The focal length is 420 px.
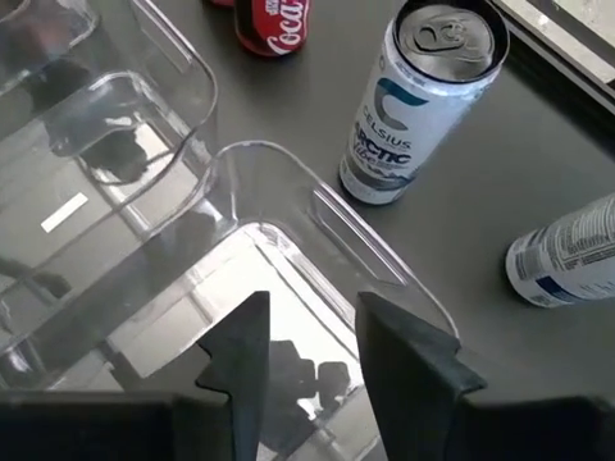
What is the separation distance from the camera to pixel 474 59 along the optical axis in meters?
0.193

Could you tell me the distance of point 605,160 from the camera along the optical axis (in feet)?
1.179

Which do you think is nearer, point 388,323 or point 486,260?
point 388,323

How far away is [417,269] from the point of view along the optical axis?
1.046 ft

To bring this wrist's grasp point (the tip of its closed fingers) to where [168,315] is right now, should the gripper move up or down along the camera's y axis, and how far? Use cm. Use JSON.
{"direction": "down", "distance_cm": 4.3}

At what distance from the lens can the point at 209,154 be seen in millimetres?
331

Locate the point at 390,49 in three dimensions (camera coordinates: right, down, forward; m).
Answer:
(0.039, -0.087, 0.197)

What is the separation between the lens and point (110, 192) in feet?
1.032

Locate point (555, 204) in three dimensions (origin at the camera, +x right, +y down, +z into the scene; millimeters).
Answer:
(201, -21, 345)

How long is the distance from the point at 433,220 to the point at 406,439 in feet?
0.900

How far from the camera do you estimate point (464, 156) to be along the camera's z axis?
1.154 feet

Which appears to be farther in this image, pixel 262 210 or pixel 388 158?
pixel 262 210

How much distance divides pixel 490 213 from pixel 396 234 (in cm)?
8.0

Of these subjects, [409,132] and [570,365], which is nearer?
[409,132]

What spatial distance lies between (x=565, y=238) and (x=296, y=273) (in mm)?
174

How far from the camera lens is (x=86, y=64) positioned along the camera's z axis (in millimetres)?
349

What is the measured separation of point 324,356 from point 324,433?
0.051m

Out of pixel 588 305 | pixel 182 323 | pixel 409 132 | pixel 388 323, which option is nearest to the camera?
pixel 388 323

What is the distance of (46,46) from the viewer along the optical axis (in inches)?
13.84

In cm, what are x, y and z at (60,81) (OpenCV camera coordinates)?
(-21.9, -13.3, 34.2)

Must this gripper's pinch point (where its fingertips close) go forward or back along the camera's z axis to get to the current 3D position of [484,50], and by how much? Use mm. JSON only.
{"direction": "forward", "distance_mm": 85}

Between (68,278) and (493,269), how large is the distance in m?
0.326

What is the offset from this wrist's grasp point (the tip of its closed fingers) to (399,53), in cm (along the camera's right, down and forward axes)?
(4.0, -10.2, 8.3)

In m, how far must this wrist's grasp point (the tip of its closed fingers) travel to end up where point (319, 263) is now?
0.202

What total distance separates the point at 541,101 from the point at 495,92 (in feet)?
0.134

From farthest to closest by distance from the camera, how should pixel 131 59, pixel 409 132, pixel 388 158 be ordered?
pixel 131 59, pixel 388 158, pixel 409 132

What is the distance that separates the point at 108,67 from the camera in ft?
1.149
